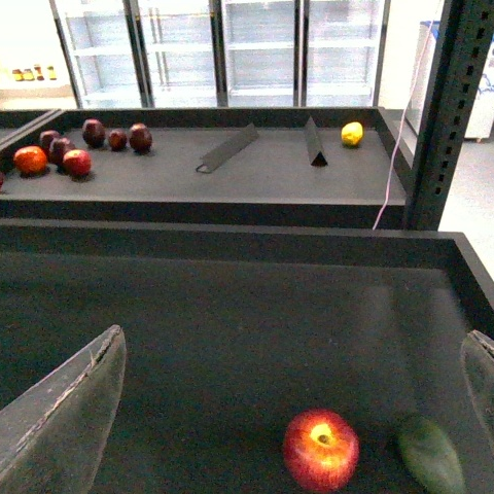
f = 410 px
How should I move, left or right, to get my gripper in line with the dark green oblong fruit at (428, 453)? To center on the dark green oblong fruit at (428, 453), the arm must translate right.
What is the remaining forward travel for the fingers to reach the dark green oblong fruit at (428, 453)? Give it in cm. The forward offset of the dark green oblong fruit at (428, 453) from the gripper's fingertips along the gripper's axis is 19.2 cm.
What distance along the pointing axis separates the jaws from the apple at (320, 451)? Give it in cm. To be level with the apple at (320, 451), the gripper must still advance 18.4 cm.
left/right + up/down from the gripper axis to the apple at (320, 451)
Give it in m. Aligning the claw with the apple at (320, 451) in gripper coordinates takes 0.054 m to the right and 0.317 m down.
